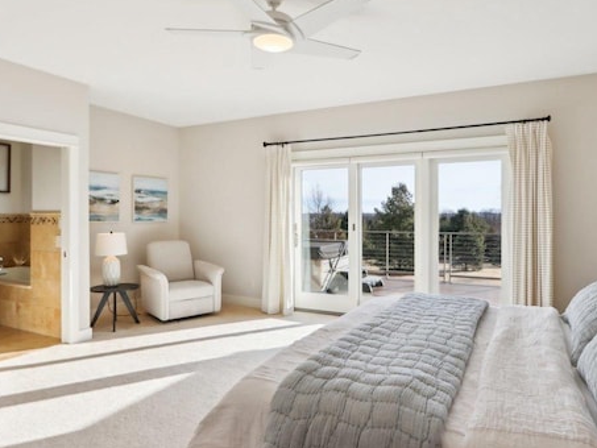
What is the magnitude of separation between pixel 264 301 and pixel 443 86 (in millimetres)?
3396

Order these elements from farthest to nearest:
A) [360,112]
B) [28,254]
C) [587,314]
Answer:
[28,254], [360,112], [587,314]

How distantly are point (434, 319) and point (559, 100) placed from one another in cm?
299

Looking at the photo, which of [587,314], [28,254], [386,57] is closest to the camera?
[587,314]

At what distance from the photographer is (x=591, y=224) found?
389 cm

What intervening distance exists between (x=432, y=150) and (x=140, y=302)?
4.21 metres

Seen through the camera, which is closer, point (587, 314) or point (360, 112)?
point (587, 314)

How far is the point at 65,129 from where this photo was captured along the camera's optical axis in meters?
4.29

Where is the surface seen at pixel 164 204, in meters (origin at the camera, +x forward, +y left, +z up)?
(6.29, 1.92, 0.28)

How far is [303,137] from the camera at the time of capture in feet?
18.0

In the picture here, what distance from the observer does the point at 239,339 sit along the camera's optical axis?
175 inches

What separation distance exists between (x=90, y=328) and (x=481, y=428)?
4.33 m

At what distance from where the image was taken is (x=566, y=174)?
3975 mm

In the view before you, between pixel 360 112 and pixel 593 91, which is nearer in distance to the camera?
pixel 593 91

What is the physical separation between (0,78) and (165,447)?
131 inches

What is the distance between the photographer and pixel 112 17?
2.94 meters

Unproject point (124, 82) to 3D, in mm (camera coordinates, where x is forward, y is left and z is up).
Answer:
(4346, 1723, 1417)

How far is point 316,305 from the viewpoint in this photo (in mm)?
5593

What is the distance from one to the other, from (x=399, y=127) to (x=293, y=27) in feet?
8.52

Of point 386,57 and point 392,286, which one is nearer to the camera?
point 386,57

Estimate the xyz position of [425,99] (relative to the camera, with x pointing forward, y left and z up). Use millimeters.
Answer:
(4668, -1424, 1401)

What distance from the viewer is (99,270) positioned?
215 inches

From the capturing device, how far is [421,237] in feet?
15.6
